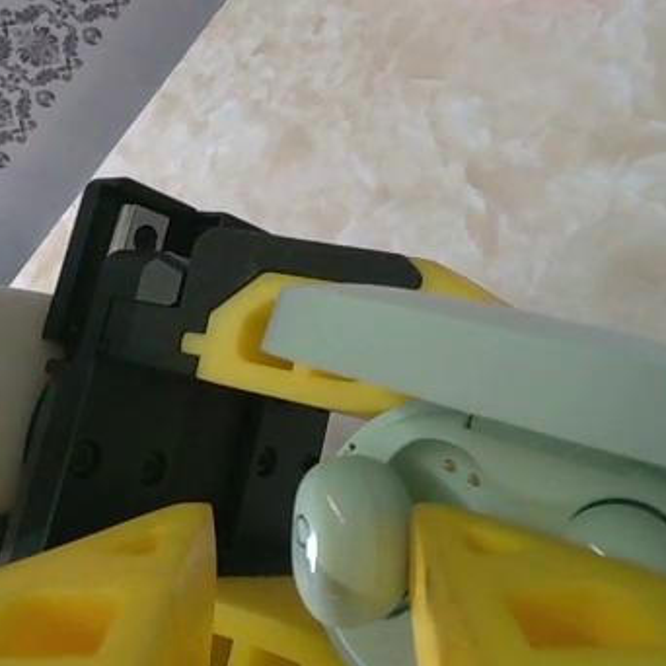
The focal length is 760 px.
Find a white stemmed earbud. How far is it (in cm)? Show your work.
Position in the image: (353, 503)
Opposite edges: (346, 628), (355, 457)
Size in pixels = √((355 − 346)² + (628 − 457)²) = 171 px
Real size ≈ 2.0 cm
Depth = focal length × real size / size in pixels = 760 × 2.0 / 171 = 8.9 cm
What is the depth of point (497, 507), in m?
0.092
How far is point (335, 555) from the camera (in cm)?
8.9
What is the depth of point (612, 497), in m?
0.086
